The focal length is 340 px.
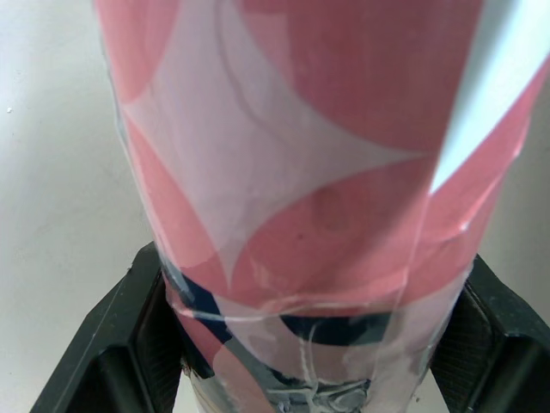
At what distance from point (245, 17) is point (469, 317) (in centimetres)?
6.5

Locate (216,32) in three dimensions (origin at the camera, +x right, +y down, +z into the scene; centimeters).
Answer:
(-0.8, -2.4, 4.5)

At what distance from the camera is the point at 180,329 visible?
69 mm

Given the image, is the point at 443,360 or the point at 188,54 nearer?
the point at 188,54

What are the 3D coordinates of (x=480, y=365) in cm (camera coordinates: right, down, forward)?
(3.8, 2.9, 6.2)

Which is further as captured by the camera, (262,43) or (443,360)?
(443,360)

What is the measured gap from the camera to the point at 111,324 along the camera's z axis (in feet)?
0.201

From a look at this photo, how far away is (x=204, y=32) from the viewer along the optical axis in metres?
0.046

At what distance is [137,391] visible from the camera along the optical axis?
6.2cm

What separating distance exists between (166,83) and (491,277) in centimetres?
7.2

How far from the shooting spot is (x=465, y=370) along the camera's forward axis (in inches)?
2.60

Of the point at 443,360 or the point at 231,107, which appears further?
the point at 443,360

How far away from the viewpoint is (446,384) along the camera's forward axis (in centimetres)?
7.2

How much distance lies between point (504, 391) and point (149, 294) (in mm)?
68

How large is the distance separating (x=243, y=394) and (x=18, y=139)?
0.479 ft

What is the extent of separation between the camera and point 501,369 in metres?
0.060

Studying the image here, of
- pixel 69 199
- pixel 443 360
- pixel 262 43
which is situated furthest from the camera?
pixel 69 199

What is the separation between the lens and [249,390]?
0.209ft

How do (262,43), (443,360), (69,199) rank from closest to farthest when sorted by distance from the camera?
(262,43) → (443,360) → (69,199)

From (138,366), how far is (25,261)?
0.357ft

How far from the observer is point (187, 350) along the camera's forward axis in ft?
0.227

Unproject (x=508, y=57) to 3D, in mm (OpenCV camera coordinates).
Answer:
(40, -25, 57)
